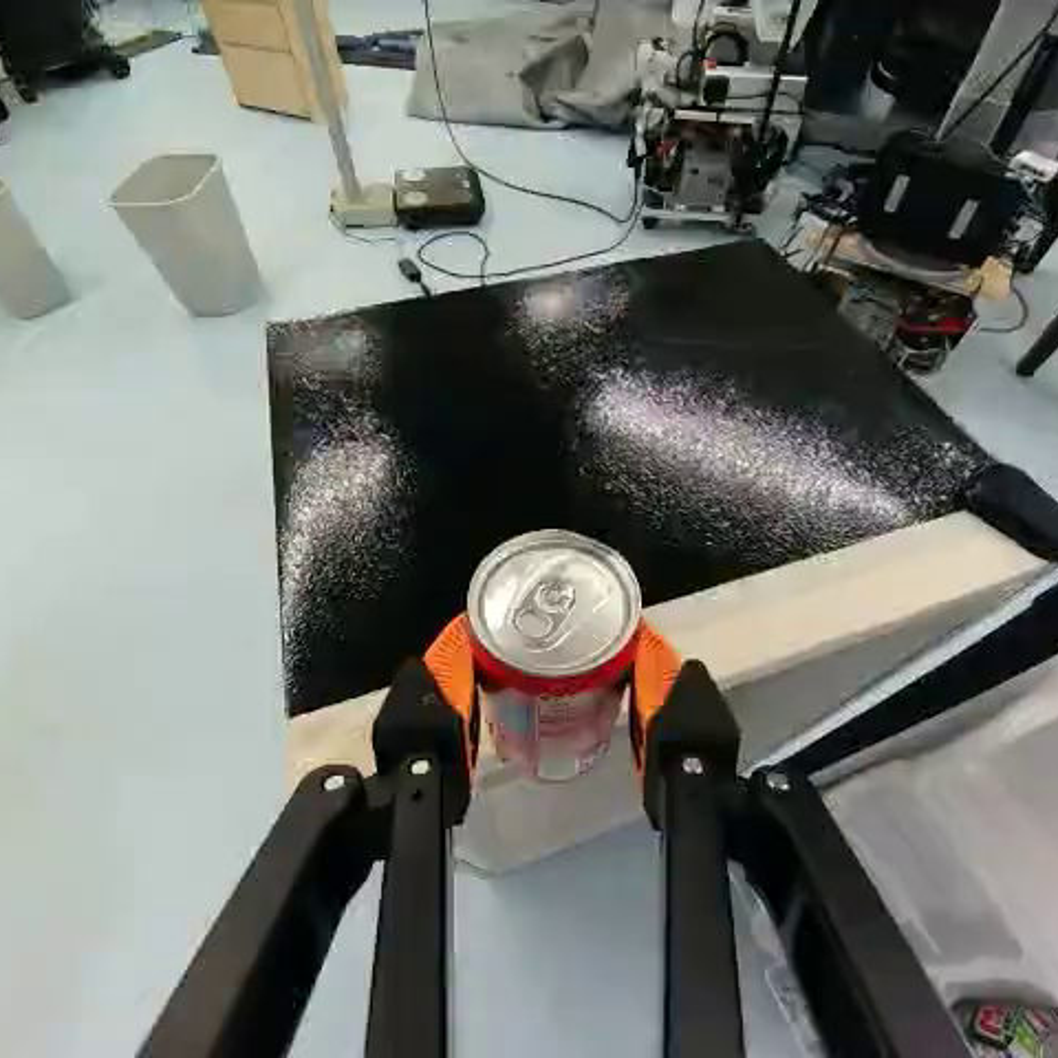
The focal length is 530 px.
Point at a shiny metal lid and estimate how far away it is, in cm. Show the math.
Pixel: (552, 596)
Edges: (468, 602), (640, 602)
Apparent size = 640 − 468 = 172 px
Actual size ≈ 5.7 cm
Depth = focal length × actual size / apparent size = 530 × 5.7 / 172 = 17.6 cm
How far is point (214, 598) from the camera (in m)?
1.192
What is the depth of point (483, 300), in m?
0.454
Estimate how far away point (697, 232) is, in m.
2.166
